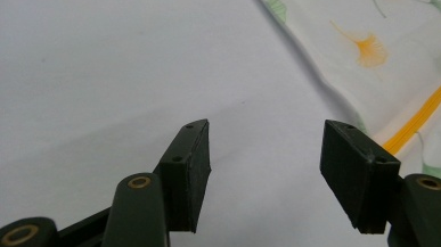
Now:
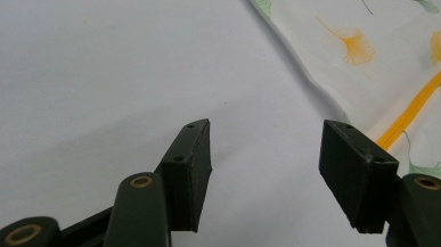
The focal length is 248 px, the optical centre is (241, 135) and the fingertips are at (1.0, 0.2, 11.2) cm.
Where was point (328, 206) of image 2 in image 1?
[333, 206]
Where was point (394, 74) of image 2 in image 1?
[408, 76]
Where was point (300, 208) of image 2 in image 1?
[306, 208]
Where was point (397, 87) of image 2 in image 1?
[410, 88]
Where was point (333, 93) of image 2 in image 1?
[346, 94]
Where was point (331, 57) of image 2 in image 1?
[344, 60]
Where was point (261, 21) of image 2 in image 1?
[276, 25]
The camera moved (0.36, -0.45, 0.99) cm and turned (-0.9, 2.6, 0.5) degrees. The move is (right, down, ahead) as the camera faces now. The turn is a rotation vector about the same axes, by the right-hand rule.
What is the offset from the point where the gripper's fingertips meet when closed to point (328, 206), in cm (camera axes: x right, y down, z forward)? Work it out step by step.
Same point in image 1: (333, 206)
Lens distortion: small
With the camera's turn undone = (333, 206) rotated by (0.9, -2.6, -0.5) degrees = (321, 200)
Disparity in x = 321 − 328 = -7 px, too small to triangulate
Depth by eye ≈ 16.3 cm
Right of the camera = (x − centre x) × depth ÷ focal length = (328 − 241) × 16.3 ÷ 248 = 5.7 cm
Down from the camera = (y − centre y) × depth ÷ focal length = (206 − 135) × 16.3 ÷ 248 = 4.7 cm
Offset = (right, down, depth) − fingertips = (5.7, 4.7, 16.3) − (1.0, 0.2, 11.2) = (4.7, 4.5, 5.1) cm
Between the fingers? no
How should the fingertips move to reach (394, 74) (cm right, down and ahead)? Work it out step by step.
Same point in image 1: (408, 76)
Lens distortion: small
With the camera's turn undone = (408, 76) rotated by (0.9, -2.6, -0.5) degrees = (392, 72)
Disparity in x = 392 − 394 = -2 px, too small to triangulate
Depth by eye ≈ 23.7 cm
Right of the camera ≈ 14.8 cm
Down from the camera ≈ -5.9 cm
Offset = (right, down, depth) − fingertips = (14.8, -5.9, 23.7) − (1.0, 0.2, 11.2) = (13.8, -6.1, 12.5) cm
Between the fingers? no
